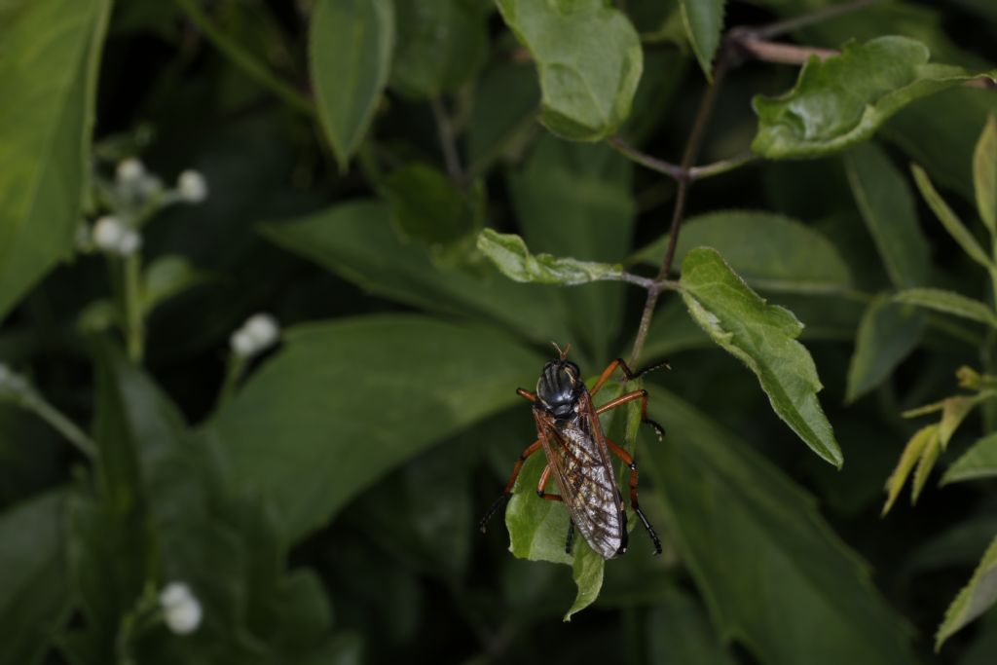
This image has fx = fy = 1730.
how far is the surface at (67, 154) from the robber fly at pixel (582, 456) in real life
Round it. 0.07 meters
If I'm looking through this camera, how far away is the robber fly? Round it. 0.16 meters
How much is the distance from the surface at (703, 479) to the surface at (421, 492)? Round it. 0.05 meters
Let me know the depth of the surface at (332, 225). Round it. 0.21 meters
How far from the camera would you say the surface at (703, 479) is? Round it. 0.20 meters
